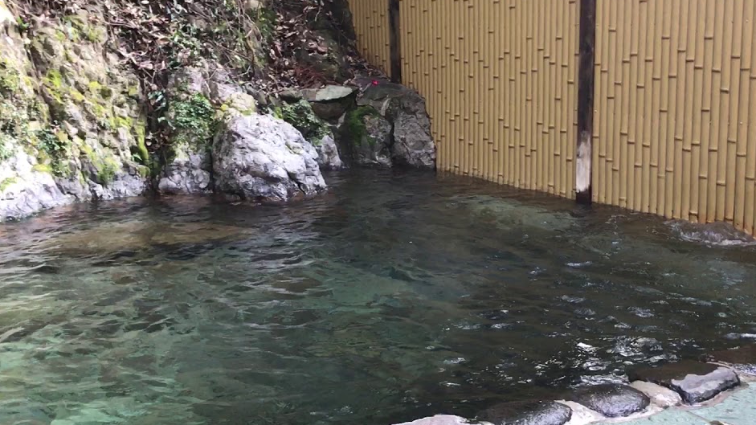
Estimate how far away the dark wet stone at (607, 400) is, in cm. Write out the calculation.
Edge pixels: (567, 399), (650, 399)
Real size ≈ 32.8 cm
Apparent size = 650 − 567 = 83 px
Focal length ≈ 800 px
Distance from the camera = focal length × real size ÷ apparent size = 800 × 32.8 ÷ 83 = 316.1 cm
